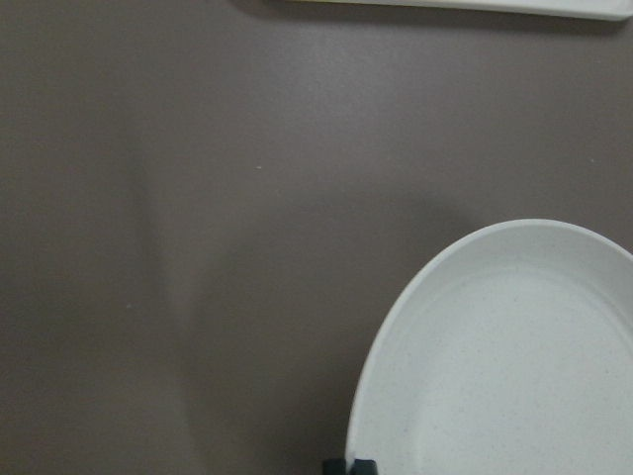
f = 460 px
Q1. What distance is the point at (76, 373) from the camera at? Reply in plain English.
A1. I'd estimate 24 centimetres.

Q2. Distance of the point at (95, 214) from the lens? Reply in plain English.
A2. It's 25 centimetres away.

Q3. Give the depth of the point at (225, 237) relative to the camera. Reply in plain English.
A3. About 26 centimetres.

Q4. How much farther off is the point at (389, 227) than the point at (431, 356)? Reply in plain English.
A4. Roughly 8 centimetres farther from the camera.

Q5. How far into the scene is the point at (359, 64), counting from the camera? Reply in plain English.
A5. The depth is 30 centimetres.

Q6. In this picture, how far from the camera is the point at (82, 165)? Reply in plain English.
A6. It's roughly 25 centimetres from the lens.

